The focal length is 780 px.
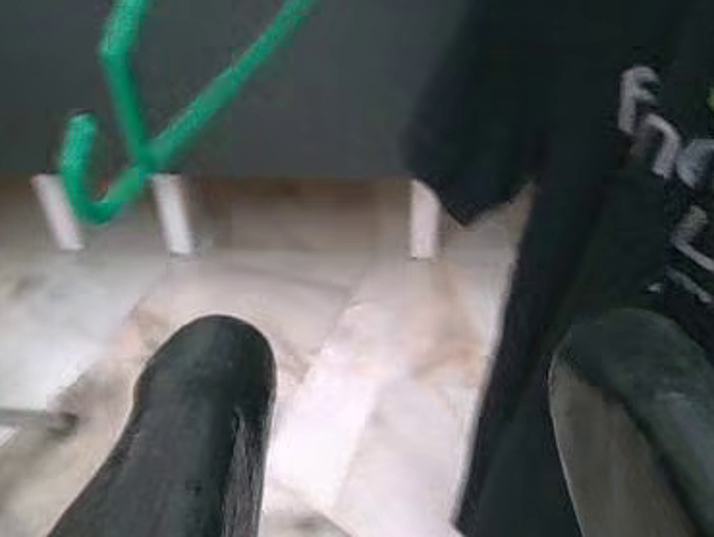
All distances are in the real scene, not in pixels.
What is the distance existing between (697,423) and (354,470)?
83.3 cm

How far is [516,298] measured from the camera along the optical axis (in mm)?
574

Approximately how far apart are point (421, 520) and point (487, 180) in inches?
17.50

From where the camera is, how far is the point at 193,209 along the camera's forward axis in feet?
3.976

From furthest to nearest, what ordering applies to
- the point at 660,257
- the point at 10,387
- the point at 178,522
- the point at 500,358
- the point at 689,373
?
the point at 10,387 → the point at 500,358 → the point at 660,257 → the point at 689,373 → the point at 178,522

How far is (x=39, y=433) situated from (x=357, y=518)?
39.4 cm

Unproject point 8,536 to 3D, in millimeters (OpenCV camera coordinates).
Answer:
(-374, 287, 808)

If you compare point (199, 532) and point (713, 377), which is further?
point (713, 377)

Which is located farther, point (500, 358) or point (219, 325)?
point (500, 358)

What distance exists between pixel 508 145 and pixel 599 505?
45.3 centimetres

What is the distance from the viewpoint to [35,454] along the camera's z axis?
2.901 feet

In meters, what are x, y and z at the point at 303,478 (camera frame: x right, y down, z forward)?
(-0.061, 0.240, 0.870)

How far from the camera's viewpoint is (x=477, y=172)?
542mm

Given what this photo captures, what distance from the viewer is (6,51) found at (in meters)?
0.966

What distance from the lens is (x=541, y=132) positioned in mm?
499

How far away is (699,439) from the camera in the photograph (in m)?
0.071

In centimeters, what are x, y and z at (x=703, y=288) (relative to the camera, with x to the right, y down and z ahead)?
(19.9, 1.2, 44.4)

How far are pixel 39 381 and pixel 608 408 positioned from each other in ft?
3.240

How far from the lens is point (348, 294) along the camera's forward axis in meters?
1.088

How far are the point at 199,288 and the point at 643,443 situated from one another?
1.049 metres

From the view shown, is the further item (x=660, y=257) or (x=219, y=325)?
(x=660, y=257)

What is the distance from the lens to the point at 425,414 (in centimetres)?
93.5

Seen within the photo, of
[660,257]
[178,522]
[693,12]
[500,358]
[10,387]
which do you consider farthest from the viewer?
[10,387]
